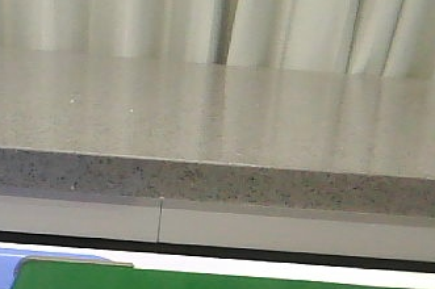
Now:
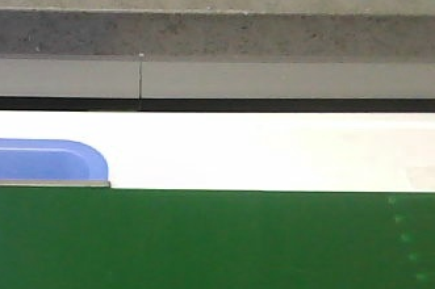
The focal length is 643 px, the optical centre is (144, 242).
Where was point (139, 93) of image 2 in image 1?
[158, 238]
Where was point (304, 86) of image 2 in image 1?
[305, 238]
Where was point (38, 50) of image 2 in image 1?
[72, 189]
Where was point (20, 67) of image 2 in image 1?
[54, 204]
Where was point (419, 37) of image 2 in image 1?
[405, 197]
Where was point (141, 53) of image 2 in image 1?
[161, 196]
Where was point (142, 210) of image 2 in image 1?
[163, 282]
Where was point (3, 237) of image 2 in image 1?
out of view
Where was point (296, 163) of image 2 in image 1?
out of view
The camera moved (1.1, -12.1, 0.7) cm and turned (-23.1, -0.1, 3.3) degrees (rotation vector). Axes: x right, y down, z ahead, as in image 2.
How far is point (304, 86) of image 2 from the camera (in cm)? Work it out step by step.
In image 1: (305, 238)
Lens distortion: small
Without the rotation = (305, 238) rotated by (23.1, 0.1, -3.3) degrees = (313, -48)
Shift in y = -48 - 86 = -134 px
Pixels from centre = -48 - 242 = -290 px
Depth = (focal length × move down - pixels from centre × move ahead) / shift = (643 × (-12.1) - (-290) × 0.7) / (-134) = (-7780.3 - (-203)) / (-134) = -7577.3 / (-134) = 56.5 cm
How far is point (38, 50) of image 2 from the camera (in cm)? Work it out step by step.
In image 1: (72, 189)
Lens distortion: small
Without the rotation = (72, 189) rotated by (23.1, 0.1, -3.3) degrees = (53, -92)
Shift in y = -92 - 50 = -142 px
Pixels from centre = -92 - 242 = -334 px
Depth = (focal length × move down - pixels from centre × move ahead) / shift = (643 × (-12.1) - (-334) × 0.7) / (-142) = (-7780.3 - (-233.8)) / (-142) = -7546.5 / (-142) = 53.1 cm
